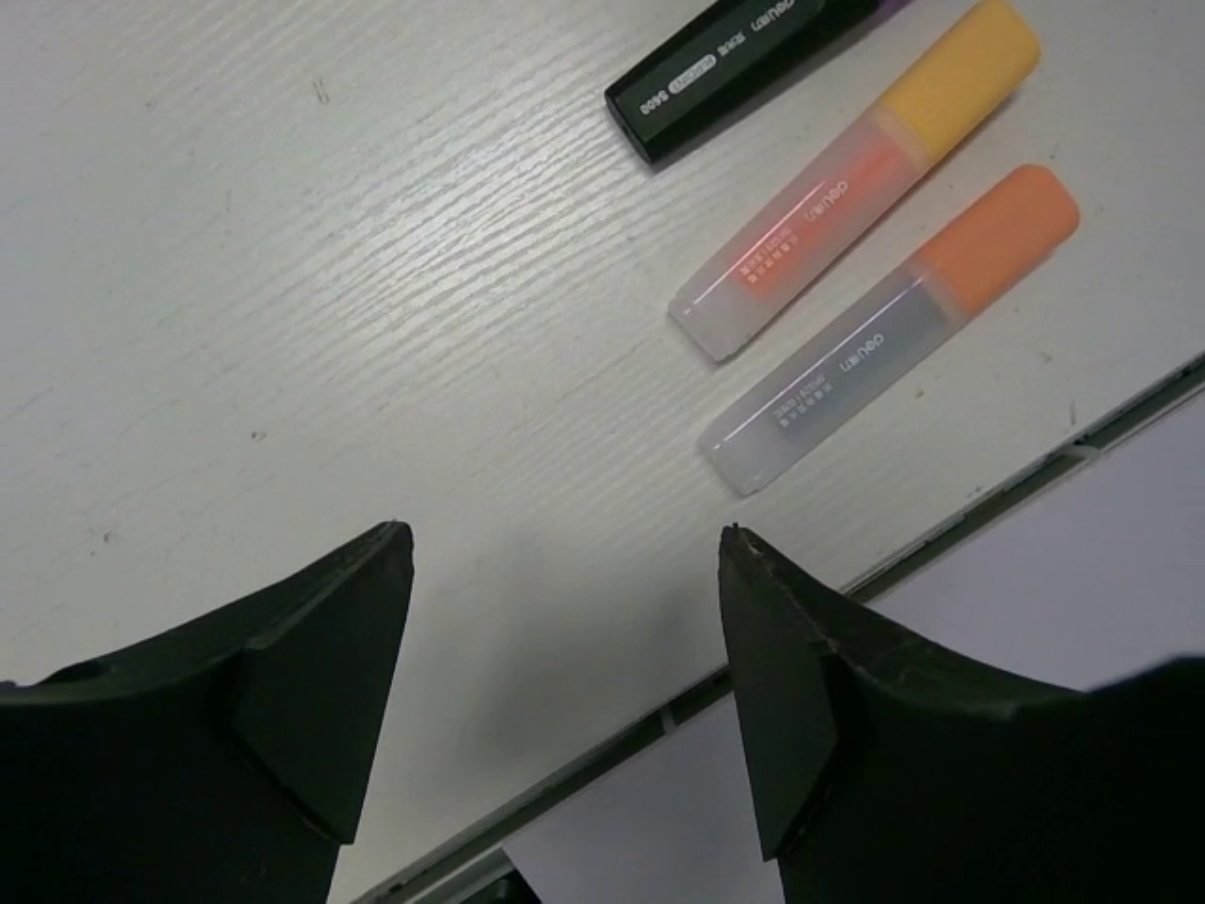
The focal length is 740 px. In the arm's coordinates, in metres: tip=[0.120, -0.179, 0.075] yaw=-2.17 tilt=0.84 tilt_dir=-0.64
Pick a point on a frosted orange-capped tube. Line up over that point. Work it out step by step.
Frosted orange-capped tube: pixel (989, 51)
Where the gripper would land: (559, 505)
Gap right in the image ≈ 0.112 m
Gap up in the image ≈ 0.121 m
Image right, in the arm's axes = (cos(yaw), sin(yaw)) = (cos(-2.17), sin(-2.17)) = (-0.564, -0.826)
Image up, in the arm's axes = (-sin(yaw), cos(yaw)) = (0.826, -0.564)
Move = gap right · image right + gap up · image up = 0.112 · (-0.564, -0.826) + 0.121 · (0.826, -0.564) = (0.037, -0.161) m
Goal = tip + move = (0.120, -0.179) + (0.037, -0.161) = (0.157, -0.340) m
Length of the move = √(0.037² + (-0.161)²) = 0.165 m
Lined up before moving (within 0.02 m)? 0.165 ≥ 0.02, so no
